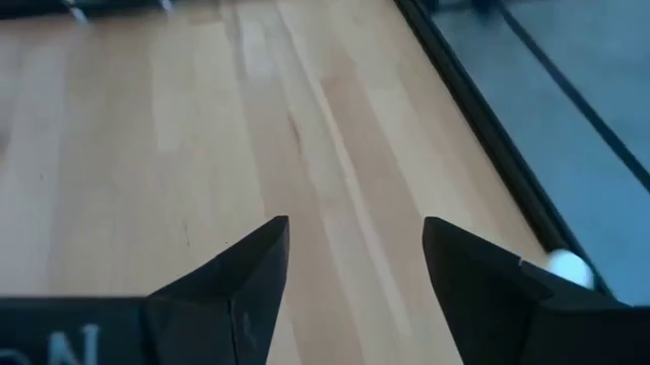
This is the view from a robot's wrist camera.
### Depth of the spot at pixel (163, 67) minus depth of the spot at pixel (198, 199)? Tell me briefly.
Roughly 3.1 in farther from the camera.

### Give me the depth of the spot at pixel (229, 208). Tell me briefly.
About 12.4 in from the camera.

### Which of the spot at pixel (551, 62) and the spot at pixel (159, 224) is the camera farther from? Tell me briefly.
The farther one is the spot at pixel (551, 62).

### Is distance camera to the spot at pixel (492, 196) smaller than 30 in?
Yes.

